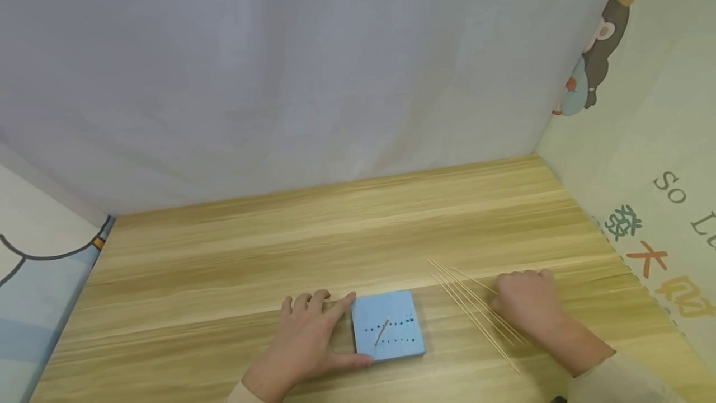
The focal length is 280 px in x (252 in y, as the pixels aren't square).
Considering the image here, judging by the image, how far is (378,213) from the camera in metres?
0.608

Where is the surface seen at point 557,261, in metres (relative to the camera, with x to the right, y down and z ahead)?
(0.343, 0.116, 0.504)

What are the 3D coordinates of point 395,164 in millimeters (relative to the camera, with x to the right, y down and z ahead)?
(74, -96, 647)

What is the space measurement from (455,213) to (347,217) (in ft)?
0.736

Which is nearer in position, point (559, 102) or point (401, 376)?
point (401, 376)

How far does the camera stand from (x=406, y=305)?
44.7 cm

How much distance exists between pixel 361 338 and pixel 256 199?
40.7 cm

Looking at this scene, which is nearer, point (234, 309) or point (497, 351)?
point (497, 351)

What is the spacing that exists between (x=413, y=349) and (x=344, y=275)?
0.606 ft

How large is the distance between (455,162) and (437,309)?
360 mm

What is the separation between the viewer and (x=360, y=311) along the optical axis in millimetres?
446

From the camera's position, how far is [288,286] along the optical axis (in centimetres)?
53.1

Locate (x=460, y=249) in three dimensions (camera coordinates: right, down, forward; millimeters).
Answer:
(183, 97, 535)

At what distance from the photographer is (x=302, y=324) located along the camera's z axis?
0.382 metres

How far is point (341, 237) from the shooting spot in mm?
583

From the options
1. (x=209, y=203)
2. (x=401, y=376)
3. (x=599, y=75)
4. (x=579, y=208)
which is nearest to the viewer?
(x=401, y=376)

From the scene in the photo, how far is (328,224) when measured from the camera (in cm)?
60.6

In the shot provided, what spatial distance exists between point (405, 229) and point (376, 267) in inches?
4.04

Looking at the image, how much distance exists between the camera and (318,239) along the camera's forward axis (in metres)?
0.586

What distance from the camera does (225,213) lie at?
0.640 metres

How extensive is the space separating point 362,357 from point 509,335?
0.775ft

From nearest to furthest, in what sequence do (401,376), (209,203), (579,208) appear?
(401,376)
(579,208)
(209,203)

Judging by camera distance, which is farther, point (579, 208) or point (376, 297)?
point (579, 208)
